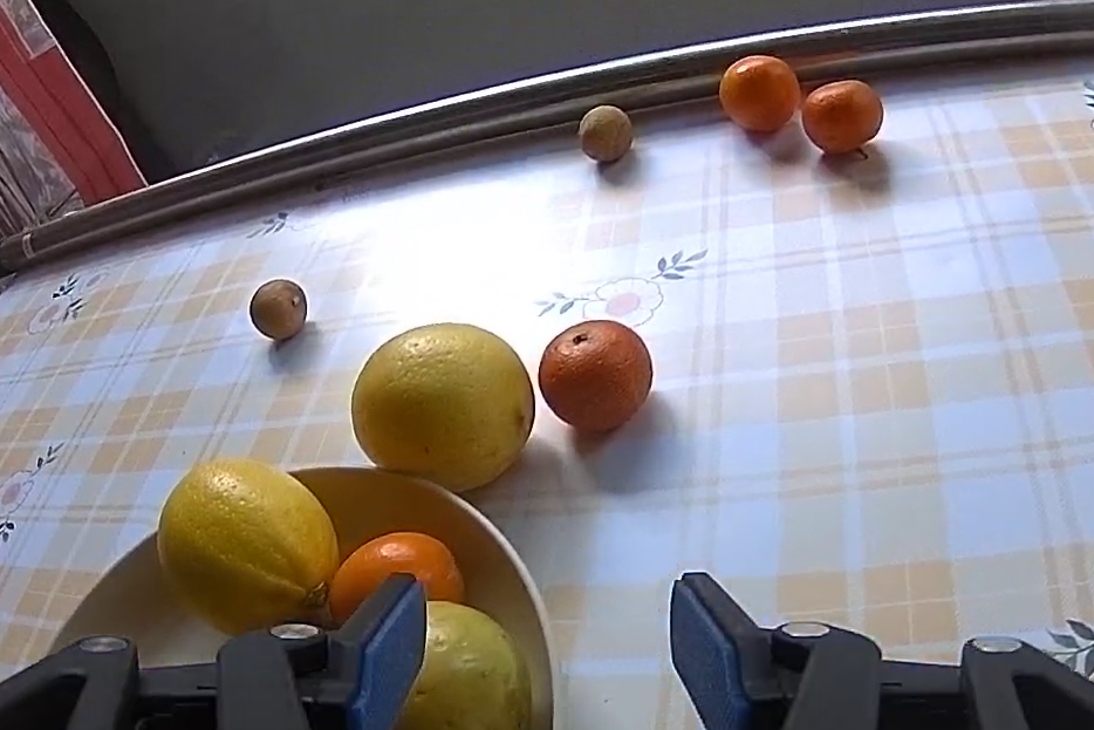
Q1. Do you think the lemon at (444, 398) is narrow enough for the gripper fingers if they open to 4.2 centimetres? Yes or no?
A1. No.

Q2. Take the lemon as the reference point: in the frame, is the orange at (405, 546) up or down from it?
A2. down

